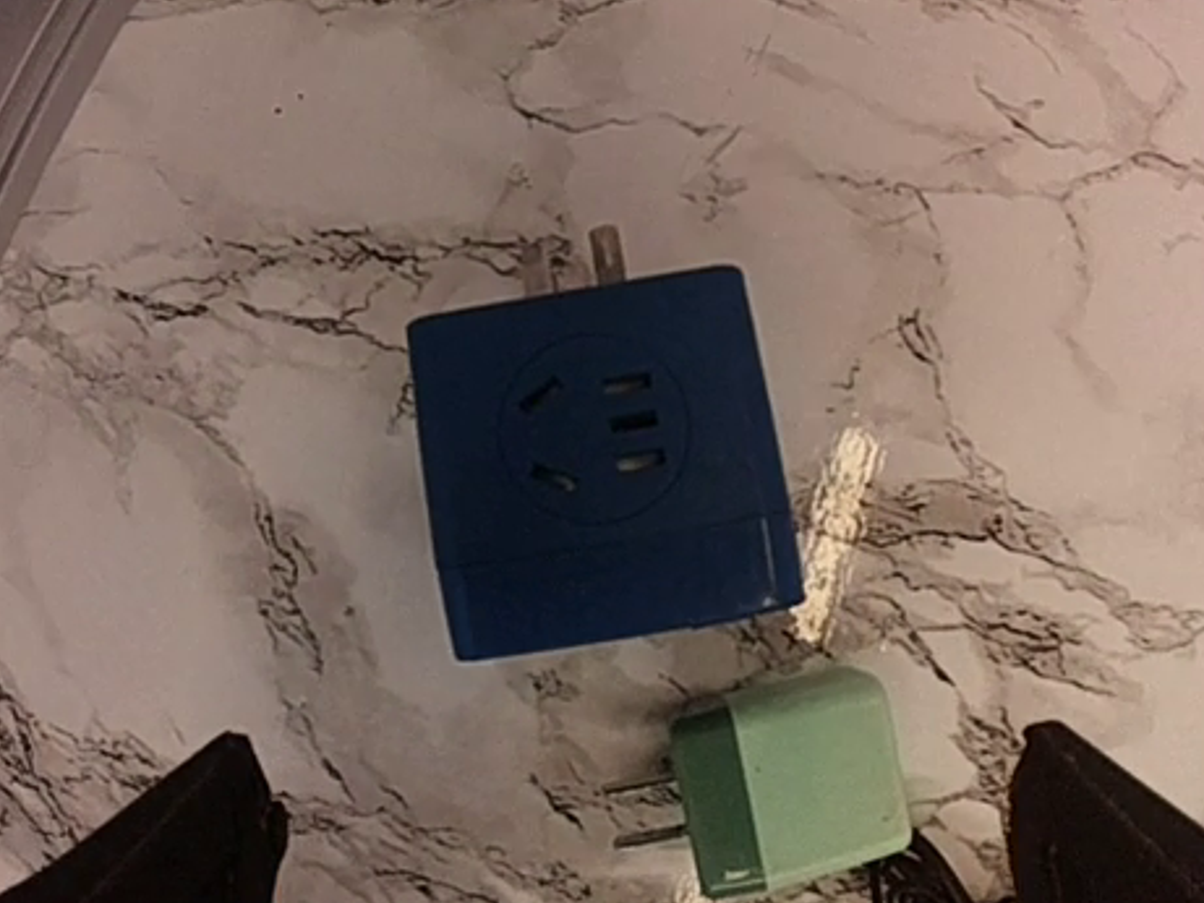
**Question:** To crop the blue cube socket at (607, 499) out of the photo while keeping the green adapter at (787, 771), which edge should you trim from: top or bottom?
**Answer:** Top

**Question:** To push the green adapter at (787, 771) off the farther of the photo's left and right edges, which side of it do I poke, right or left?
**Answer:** Right

